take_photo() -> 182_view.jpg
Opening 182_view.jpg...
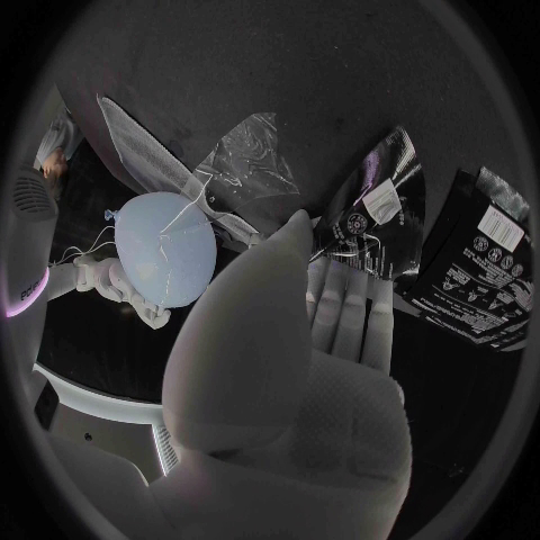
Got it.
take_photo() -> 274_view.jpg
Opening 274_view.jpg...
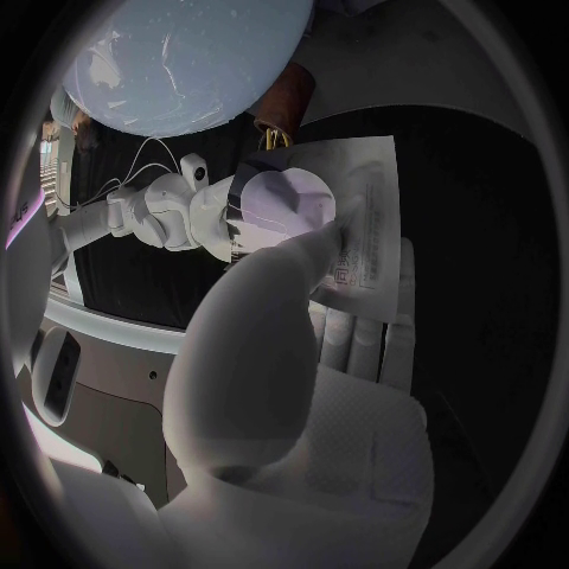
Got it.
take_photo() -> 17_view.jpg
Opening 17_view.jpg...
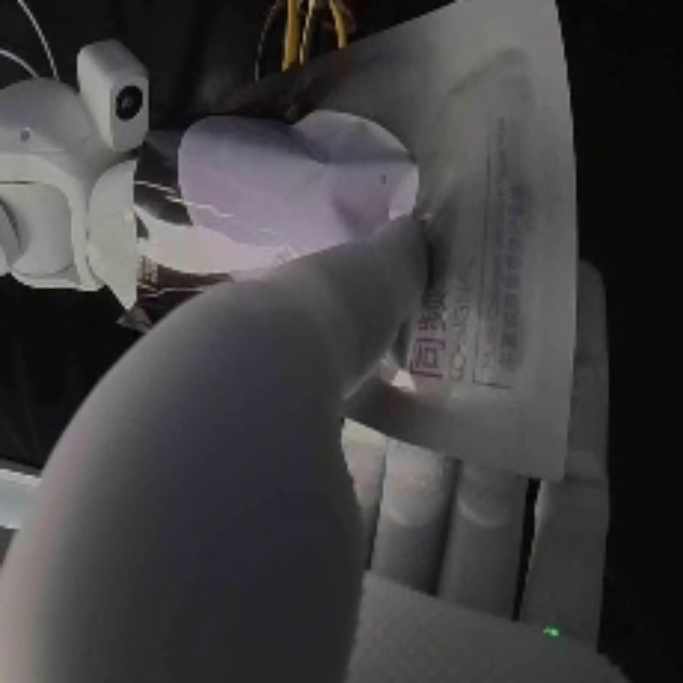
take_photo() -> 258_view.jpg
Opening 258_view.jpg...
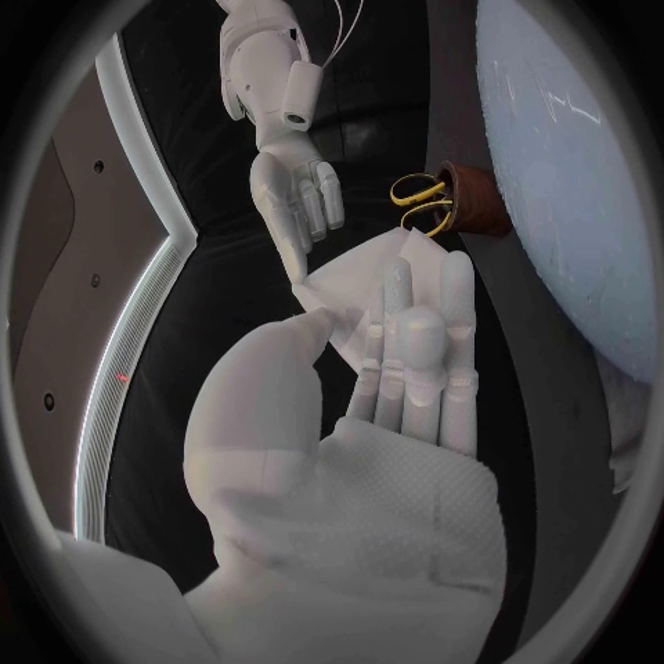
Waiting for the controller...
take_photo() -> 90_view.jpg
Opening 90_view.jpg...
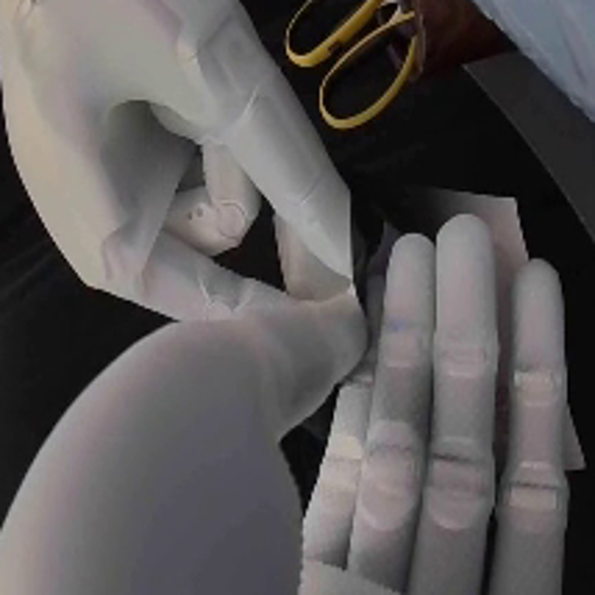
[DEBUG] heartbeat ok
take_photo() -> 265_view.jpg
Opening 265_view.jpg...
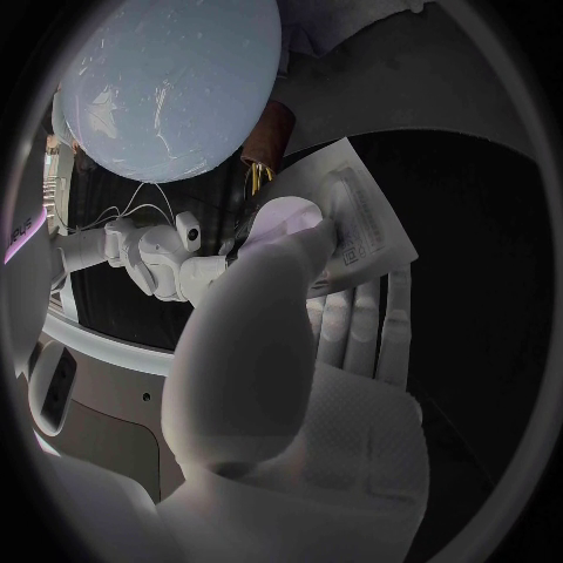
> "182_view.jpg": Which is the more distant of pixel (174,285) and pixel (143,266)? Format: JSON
{"result": "pixel (174,285)"}
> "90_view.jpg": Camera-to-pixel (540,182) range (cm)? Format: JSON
{"result_cm": 29.1}
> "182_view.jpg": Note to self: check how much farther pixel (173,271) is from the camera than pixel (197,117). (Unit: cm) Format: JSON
{"result_cm": 12.1}
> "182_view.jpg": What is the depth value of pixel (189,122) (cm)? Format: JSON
{"result_cm": 9.0}
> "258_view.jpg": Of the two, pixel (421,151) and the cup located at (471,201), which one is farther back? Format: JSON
{"result": "pixel (421,151)"}
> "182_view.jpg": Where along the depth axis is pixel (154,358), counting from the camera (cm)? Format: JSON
{"result_cm": 111.5}
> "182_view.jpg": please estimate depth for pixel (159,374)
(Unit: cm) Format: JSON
{"result_cm": 114.8}
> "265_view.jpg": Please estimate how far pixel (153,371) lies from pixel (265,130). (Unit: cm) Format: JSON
{"result_cm": 166.9}
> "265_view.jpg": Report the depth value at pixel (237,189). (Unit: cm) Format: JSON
{"result_cm": 107.5}
